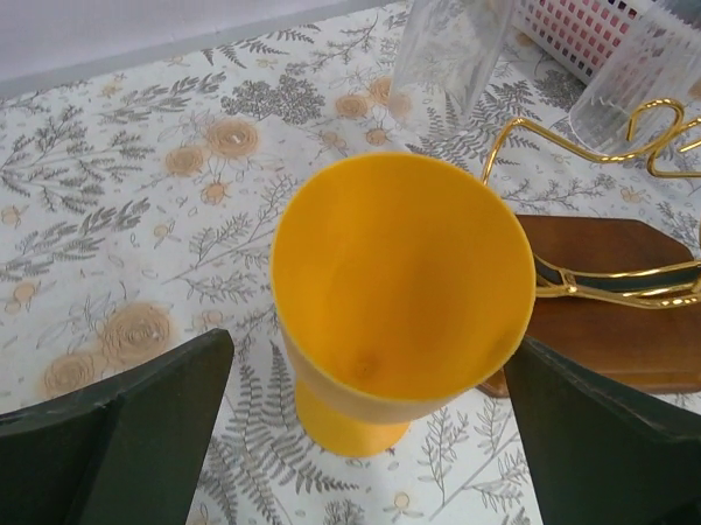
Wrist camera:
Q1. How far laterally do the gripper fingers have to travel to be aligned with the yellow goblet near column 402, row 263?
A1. Maybe 0.016 m to the right.

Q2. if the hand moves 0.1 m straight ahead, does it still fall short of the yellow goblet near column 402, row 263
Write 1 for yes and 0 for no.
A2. 0

